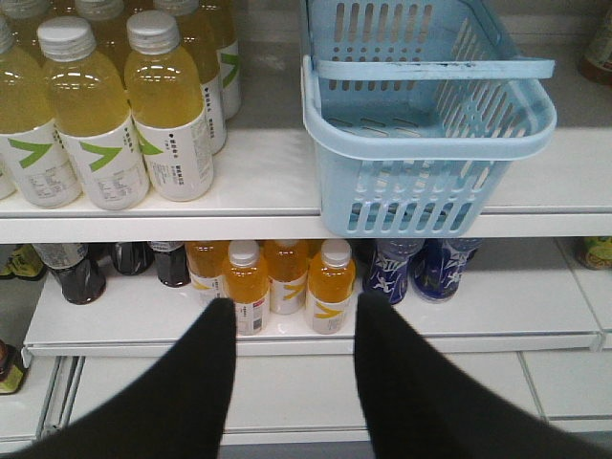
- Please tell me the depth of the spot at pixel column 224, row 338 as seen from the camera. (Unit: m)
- Approximately 0.099 meters.
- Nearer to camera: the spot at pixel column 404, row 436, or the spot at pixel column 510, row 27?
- The spot at pixel column 404, row 436.
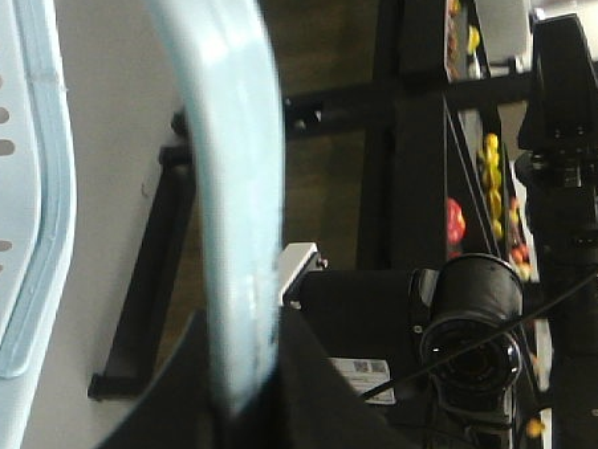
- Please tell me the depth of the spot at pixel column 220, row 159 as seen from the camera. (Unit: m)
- Approximately 0.079 meters.
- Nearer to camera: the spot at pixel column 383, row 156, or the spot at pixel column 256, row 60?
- The spot at pixel column 256, row 60.
